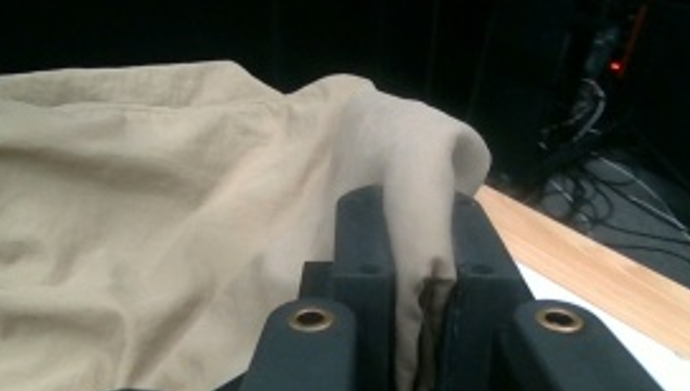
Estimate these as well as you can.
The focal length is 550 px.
| point (660, 166) camera distance | 1.68 m |
| point (594, 110) camera distance | 1.72 m |
| point (318, 272) camera distance | 0.09 m |
